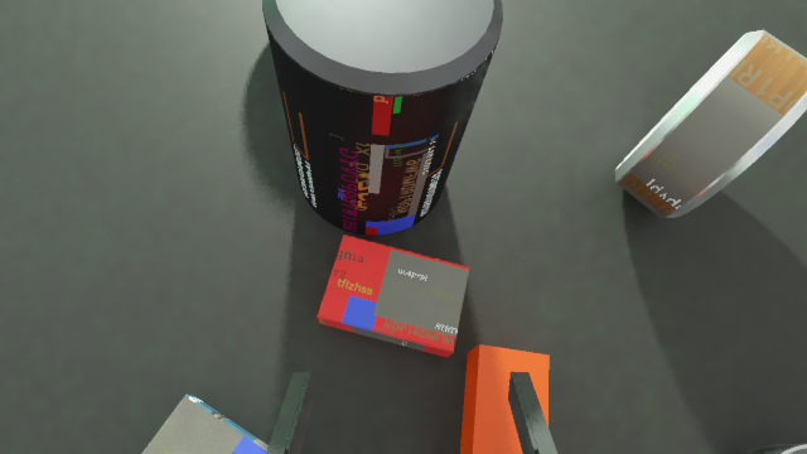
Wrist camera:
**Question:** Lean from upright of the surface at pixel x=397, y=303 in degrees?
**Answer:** 90°

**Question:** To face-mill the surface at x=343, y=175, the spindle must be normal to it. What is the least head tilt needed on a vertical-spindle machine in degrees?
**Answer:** 90°

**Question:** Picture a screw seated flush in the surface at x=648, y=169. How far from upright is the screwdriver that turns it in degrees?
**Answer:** 87°

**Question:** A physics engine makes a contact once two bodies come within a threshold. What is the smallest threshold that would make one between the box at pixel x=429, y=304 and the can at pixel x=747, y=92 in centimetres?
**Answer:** 8 cm

